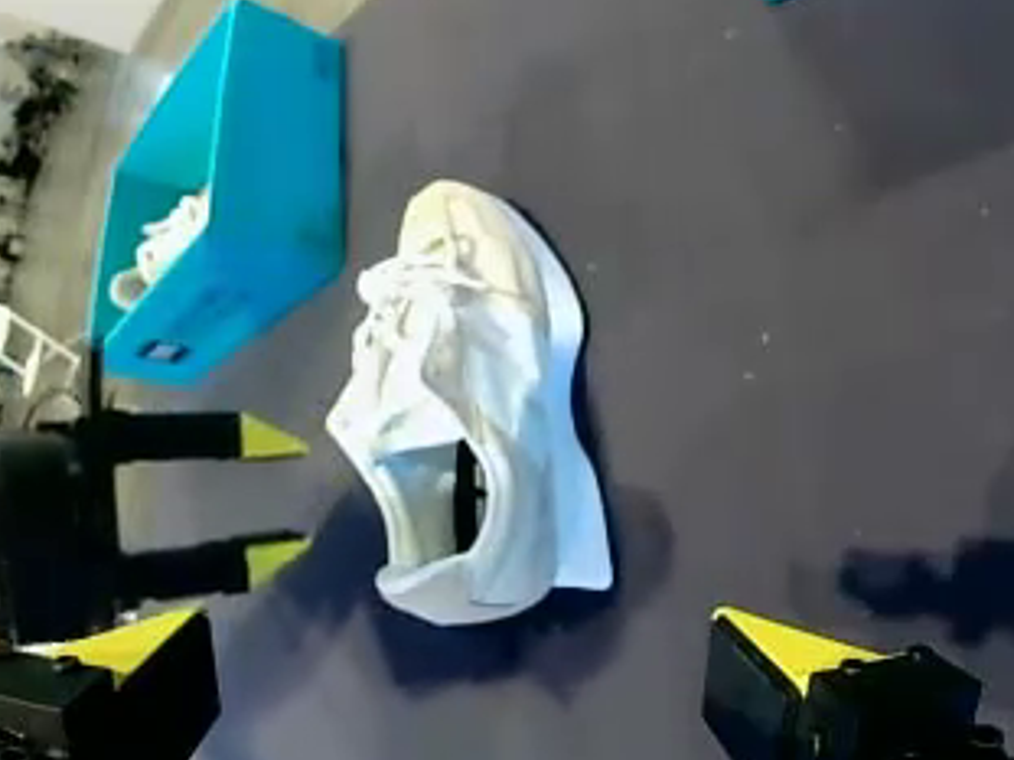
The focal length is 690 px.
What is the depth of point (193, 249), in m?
0.538
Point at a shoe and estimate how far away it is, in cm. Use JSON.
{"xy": [484, 402], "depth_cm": 34.5}
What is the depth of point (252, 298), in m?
0.635
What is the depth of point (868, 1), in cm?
29.2
